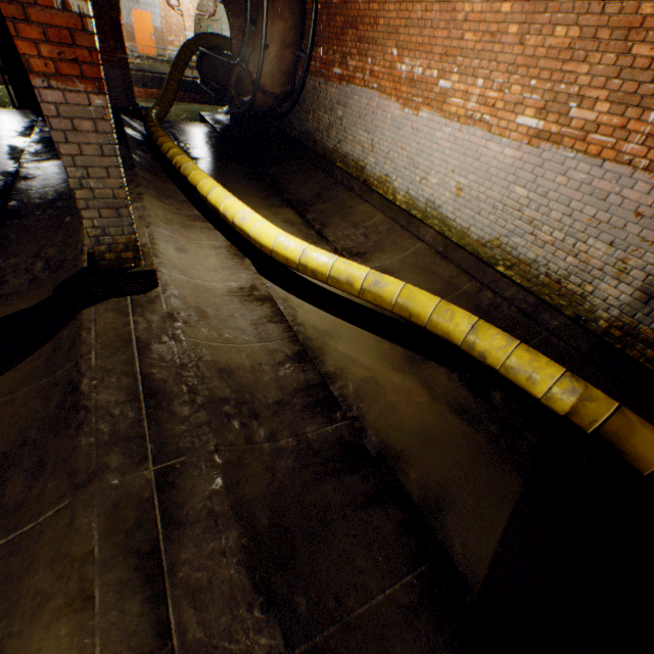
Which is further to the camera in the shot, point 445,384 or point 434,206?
point 434,206

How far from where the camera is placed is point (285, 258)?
4.58m

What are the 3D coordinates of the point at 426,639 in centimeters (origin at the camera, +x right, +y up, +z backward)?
(62, -193, -202)

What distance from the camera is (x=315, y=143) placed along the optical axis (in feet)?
28.8

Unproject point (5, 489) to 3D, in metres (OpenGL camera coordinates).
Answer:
(-2.18, -1.10, -2.22)

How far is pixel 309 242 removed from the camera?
20.4 feet

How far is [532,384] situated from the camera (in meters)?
3.35

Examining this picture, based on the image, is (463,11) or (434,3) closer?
(463,11)

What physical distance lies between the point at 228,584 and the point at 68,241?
15.4 ft

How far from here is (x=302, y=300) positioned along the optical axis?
477 centimetres

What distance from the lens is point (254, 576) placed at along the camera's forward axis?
187 cm

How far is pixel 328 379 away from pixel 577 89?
419 centimetres

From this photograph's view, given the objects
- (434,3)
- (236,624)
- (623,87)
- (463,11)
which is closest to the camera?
(236,624)

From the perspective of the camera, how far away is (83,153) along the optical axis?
9.14 ft

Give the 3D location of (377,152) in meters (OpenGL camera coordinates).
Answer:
(1.03, 3.55, -6.67)

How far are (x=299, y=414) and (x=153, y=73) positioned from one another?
25.5 metres

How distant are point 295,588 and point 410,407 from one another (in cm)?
206

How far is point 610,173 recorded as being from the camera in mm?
3496

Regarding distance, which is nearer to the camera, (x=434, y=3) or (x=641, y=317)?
(x=641, y=317)

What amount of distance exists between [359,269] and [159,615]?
3.64m

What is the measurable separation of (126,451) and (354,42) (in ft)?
26.3

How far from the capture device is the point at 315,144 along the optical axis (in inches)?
345

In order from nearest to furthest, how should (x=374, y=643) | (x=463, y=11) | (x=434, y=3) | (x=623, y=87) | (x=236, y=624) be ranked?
(x=236, y=624), (x=374, y=643), (x=623, y=87), (x=463, y=11), (x=434, y=3)
